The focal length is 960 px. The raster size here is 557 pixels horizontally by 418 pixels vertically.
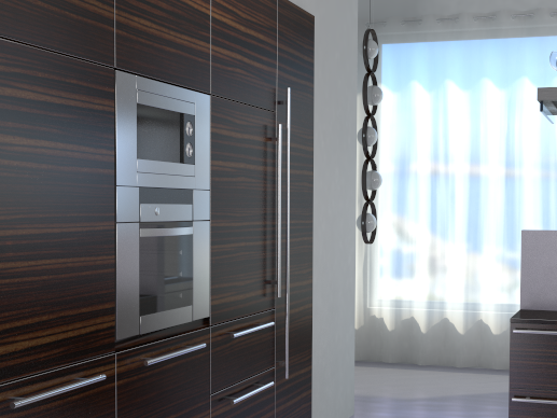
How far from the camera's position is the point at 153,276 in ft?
12.0

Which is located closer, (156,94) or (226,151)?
(156,94)

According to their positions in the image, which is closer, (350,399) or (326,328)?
(326,328)

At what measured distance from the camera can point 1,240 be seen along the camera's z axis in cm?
279

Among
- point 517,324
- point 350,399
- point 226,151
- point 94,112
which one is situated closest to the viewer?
point 94,112

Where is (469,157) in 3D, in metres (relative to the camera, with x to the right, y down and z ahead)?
(1.66, -0.45, 8.31)

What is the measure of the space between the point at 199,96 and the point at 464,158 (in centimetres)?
472

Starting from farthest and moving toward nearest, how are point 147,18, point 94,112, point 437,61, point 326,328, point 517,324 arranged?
point 437,61 > point 326,328 > point 517,324 > point 147,18 > point 94,112

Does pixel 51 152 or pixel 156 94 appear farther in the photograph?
pixel 156 94

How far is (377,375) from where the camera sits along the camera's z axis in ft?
26.3

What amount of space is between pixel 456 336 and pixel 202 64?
5013 mm

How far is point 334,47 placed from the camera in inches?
237

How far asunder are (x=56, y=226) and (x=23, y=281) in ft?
0.79

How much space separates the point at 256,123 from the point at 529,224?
4.22 m

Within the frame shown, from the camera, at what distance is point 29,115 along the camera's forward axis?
2.92 metres

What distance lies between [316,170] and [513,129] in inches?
124

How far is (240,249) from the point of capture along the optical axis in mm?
4458

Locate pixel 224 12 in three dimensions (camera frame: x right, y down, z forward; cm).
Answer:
(-24, -87, 428)

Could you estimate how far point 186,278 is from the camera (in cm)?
393

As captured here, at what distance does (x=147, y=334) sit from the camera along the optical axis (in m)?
3.65

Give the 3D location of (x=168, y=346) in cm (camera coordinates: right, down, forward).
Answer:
(-43, 54, 377)

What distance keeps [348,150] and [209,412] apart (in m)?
2.64

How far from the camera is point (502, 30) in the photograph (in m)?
8.21
